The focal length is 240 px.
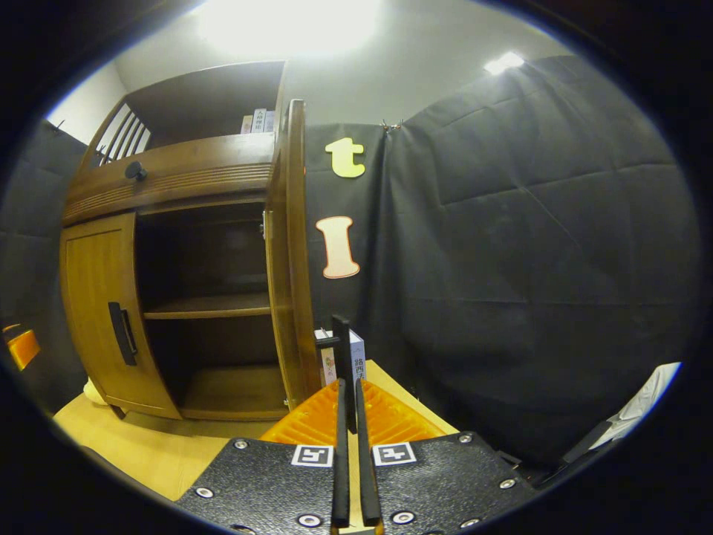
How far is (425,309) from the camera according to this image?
84.0cm

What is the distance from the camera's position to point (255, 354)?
67.1 centimetres

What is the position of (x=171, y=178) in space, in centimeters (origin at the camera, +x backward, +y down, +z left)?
(-31.1, -18.9, 33.6)

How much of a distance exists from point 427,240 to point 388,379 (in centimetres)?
57.7

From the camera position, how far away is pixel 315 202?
3.642ft

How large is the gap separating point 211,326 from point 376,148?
1206 millimetres

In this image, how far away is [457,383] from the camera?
700mm

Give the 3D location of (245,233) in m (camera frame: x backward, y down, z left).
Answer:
(-0.626, -0.112, 0.318)

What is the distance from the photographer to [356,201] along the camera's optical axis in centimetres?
112.9

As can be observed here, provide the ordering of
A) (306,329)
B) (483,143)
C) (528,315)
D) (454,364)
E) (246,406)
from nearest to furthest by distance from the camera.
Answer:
(306,329) < (246,406) < (528,315) < (483,143) < (454,364)

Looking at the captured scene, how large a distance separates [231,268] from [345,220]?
645 millimetres

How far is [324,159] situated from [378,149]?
29.4 cm

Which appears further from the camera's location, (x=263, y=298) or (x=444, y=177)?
(x=444, y=177)

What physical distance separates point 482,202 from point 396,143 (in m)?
0.63

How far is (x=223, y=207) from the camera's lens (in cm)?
38.7

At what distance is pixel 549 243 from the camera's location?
1.530 feet

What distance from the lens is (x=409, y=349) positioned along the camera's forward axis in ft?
3.00

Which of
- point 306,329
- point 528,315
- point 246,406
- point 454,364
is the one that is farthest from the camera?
point 454,364

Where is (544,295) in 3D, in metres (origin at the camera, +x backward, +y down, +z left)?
(-0.481, 0.078, -0.495)

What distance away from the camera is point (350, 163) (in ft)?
3.69

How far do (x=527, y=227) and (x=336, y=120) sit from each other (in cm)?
118.7

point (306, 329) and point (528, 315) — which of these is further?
point (528, 315)
